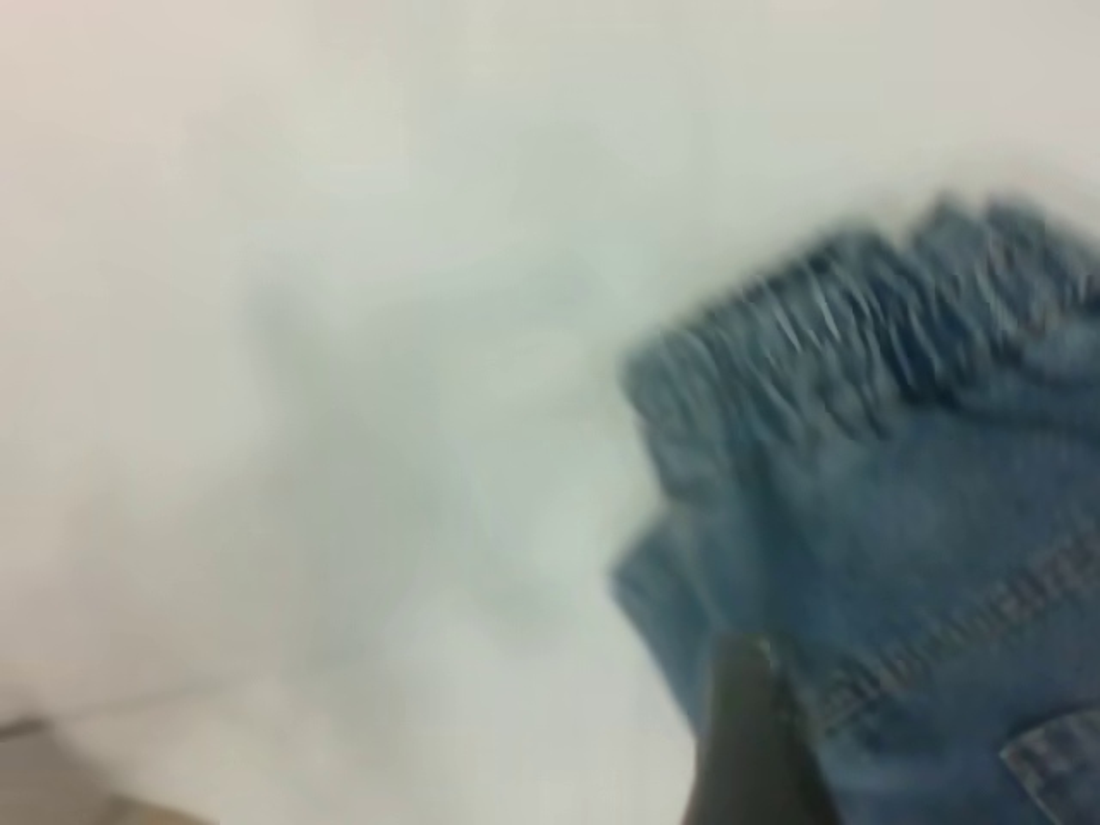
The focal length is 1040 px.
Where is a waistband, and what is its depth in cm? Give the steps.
Location: (865, 325)
Edges: (647, 432), (1054, 229)
Apparent span = √((1054 - 647)² + (432 - 229)²) = 455 px
Actual span ≈ 14.6 cm
Distance from the camera = focal length × actual span / apparent span = 1040 × 14.6 / 455 = 33.4 cm
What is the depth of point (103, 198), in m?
0.436
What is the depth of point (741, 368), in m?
0.358
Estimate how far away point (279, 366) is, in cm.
41.7
